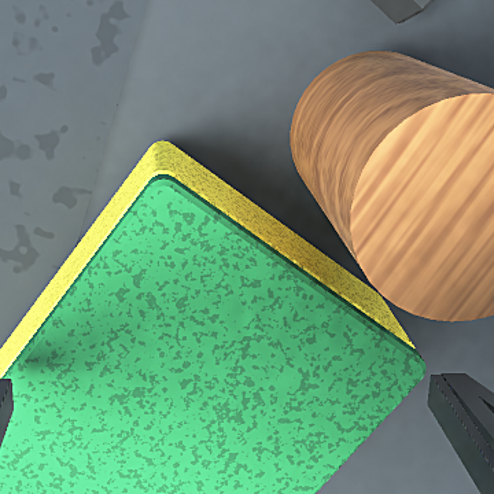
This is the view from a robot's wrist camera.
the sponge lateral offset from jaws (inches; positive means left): 0.2
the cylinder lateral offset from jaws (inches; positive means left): -1.3
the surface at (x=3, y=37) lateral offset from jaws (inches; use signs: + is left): 1.8
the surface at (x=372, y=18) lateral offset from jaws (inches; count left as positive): -1.4
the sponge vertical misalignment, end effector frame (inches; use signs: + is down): -0.1
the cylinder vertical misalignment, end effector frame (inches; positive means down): -1.7
